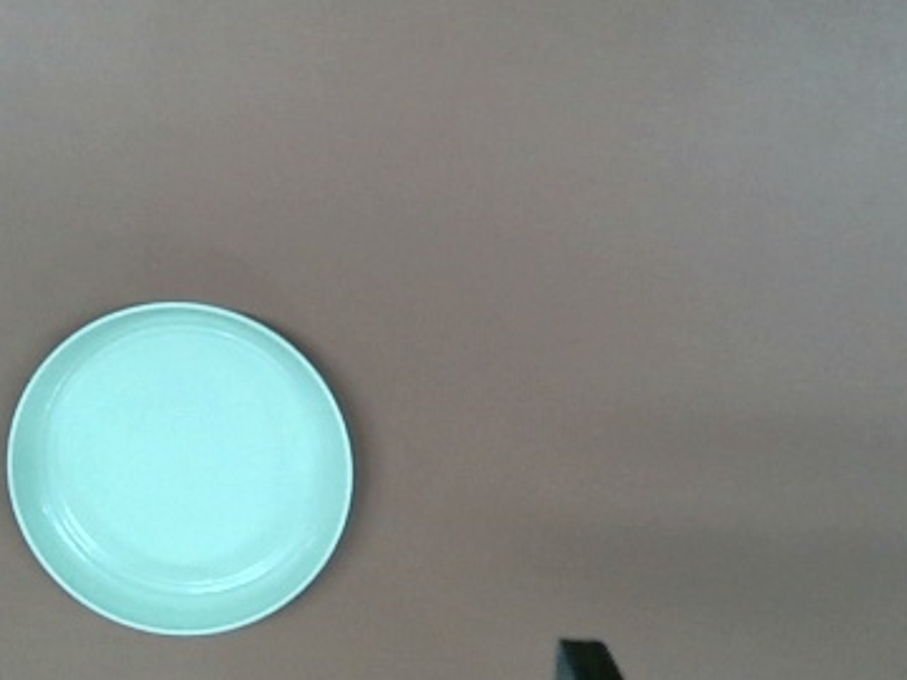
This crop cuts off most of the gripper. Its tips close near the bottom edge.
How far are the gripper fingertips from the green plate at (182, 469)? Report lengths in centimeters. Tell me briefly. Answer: My estimate: 42.6 centimetres.
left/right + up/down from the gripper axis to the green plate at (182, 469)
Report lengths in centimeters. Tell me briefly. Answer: Shift 8.0 centimetres to the left and 8.5 centimetres down.
